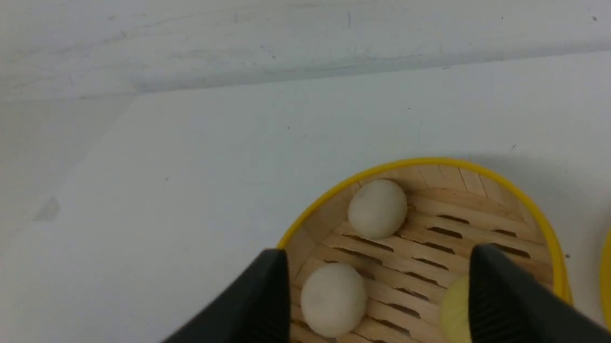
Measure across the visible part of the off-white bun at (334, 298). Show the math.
Real size ≈ 4.9 cm
Opposite edges: (301, 310), (365, 289)
Apparent size = √((365 - 301)² + (310 - 289)²) = 67 px
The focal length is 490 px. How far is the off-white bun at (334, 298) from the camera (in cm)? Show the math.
Depth = focal length · real size / apparent size = 490 · 4.9 / 67 = 35.8 cm
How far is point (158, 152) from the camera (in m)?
0.73
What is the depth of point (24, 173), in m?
0.85
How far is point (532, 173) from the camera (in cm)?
44.9
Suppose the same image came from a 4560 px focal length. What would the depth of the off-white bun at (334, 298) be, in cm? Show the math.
Depth = focal length · real size / apparent size = 4560 · 4.9 / 67 = 333.5 cm
